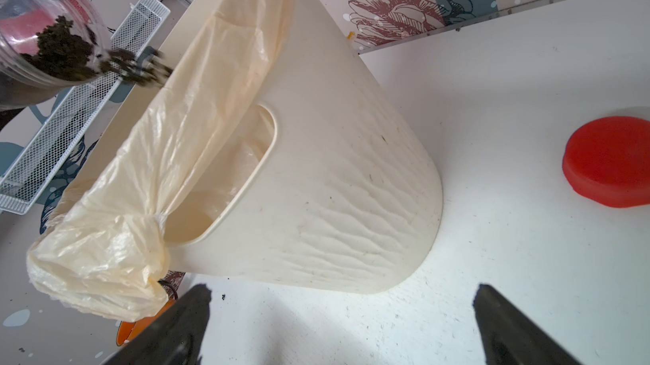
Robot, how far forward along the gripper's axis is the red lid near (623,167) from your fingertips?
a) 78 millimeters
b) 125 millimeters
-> b
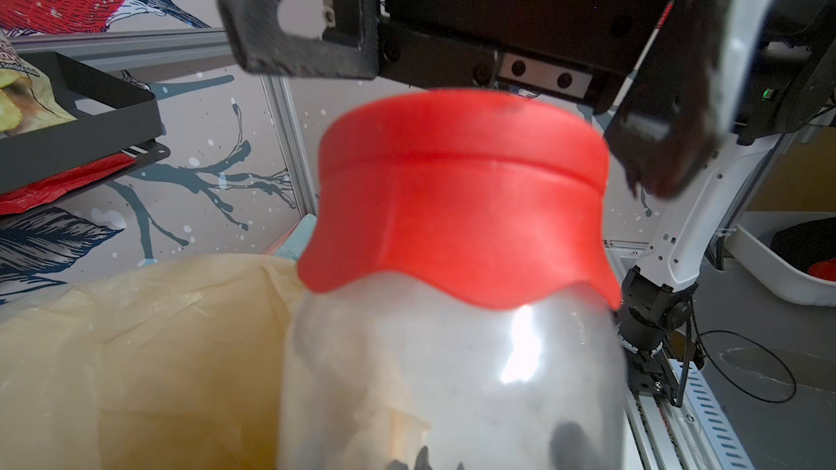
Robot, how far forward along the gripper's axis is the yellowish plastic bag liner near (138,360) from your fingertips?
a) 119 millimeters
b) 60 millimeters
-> a
